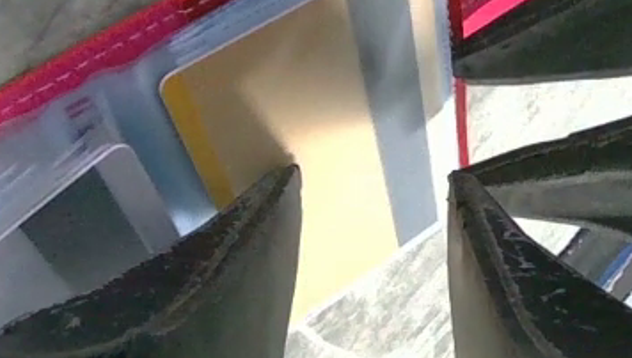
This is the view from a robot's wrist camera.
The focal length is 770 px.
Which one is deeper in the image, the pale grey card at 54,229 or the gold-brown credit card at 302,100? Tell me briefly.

The gold-brown credit card, I'd say.

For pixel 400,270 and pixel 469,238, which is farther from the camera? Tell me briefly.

Looks like pixel 400,270.

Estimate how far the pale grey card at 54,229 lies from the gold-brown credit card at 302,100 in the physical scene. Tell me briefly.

Best guess: 0.050 metres.

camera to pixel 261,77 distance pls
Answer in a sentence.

I'd estimate 0.135 metres.

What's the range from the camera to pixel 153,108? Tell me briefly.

0.125 metres.

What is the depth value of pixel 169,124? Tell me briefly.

0.129 metres.

